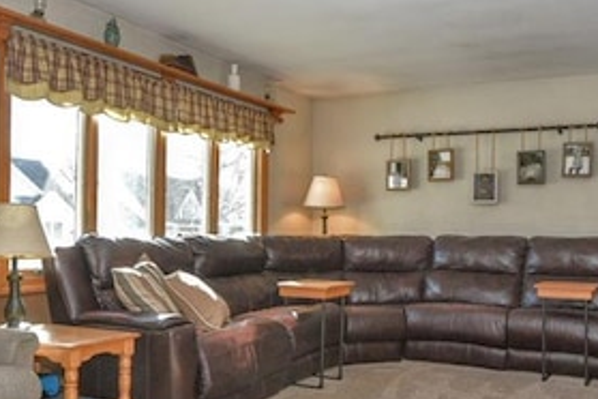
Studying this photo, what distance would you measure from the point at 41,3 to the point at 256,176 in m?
2.43

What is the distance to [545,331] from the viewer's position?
4137 millimetres

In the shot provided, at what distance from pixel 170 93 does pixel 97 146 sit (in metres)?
0.66

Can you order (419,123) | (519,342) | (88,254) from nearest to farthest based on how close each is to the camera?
(88,254), (519,342), (419,123)

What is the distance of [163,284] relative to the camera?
357cm

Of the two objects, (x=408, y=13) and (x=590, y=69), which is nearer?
(x=408, y=13)

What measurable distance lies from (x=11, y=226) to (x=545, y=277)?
3621mm

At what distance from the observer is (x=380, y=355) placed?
4666 millimetres

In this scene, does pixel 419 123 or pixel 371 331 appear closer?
pixel 371 331

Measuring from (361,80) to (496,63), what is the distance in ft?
3.96

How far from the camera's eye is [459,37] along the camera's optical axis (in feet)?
14.7

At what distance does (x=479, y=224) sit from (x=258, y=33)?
8.48 ft

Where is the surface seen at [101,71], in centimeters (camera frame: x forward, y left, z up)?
(406, 112, 72)

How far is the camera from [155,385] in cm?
306

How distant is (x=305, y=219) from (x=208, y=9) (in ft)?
8.45

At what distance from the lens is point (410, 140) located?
20.0ft

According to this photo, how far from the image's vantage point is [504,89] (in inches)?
224

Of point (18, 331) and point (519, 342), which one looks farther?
point (519, 342)

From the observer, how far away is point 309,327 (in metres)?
4.11

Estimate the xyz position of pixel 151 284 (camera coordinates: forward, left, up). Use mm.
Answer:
(3494, 755, -451)

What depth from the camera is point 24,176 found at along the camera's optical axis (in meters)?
3.81

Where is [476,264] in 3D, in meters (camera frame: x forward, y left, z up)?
(5.13, -1.43, -0.53)

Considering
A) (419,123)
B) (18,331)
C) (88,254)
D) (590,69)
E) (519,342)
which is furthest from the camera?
(419,123)
